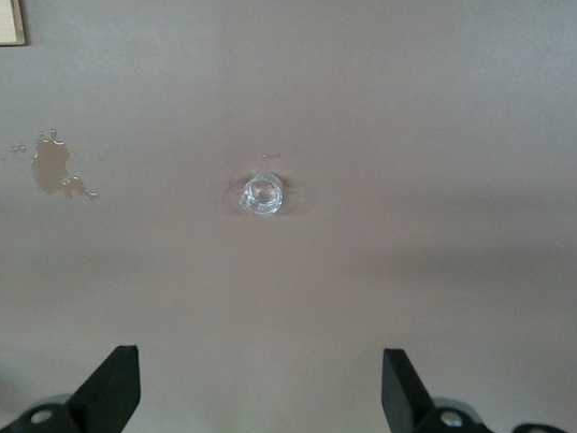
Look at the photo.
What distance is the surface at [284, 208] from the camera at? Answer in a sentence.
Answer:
The surface at [284, 208] has a depth from the camera of 56.5 cm.
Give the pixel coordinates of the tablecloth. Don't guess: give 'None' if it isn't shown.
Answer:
None
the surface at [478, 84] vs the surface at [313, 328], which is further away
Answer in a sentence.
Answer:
Checking the surface at [478, 84] against the surface at [313, 328], the farther from the camera turns out to be the surface at [313, 328].
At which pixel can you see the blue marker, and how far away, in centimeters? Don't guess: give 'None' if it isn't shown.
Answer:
None
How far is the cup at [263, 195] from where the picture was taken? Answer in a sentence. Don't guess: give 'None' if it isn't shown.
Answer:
The cup at [263, 195] has a depth from the camera of 56.0 cm.
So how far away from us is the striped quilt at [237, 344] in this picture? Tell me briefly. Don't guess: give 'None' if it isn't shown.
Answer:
None
